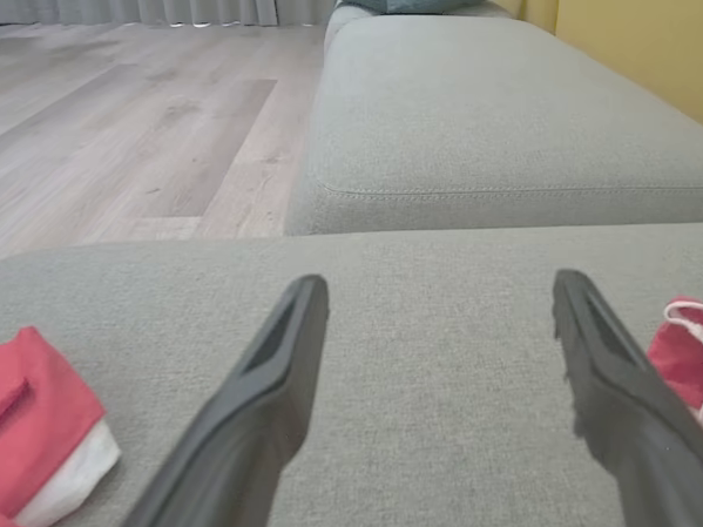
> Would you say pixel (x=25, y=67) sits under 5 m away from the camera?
yep
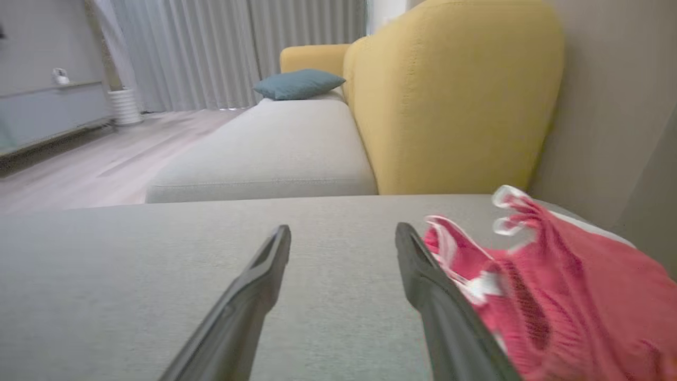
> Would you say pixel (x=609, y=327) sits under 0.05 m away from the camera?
nope
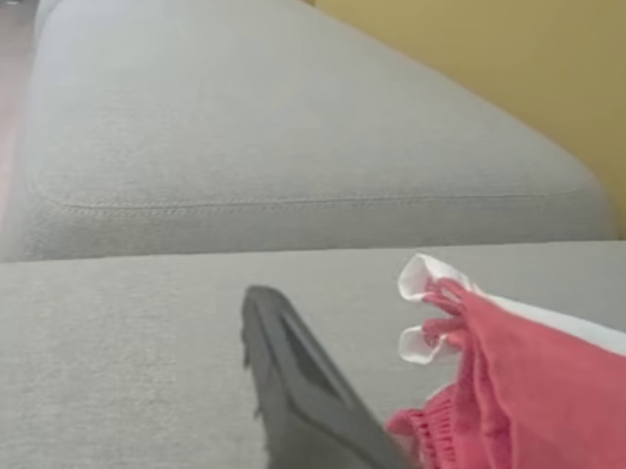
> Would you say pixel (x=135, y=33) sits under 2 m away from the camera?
yep
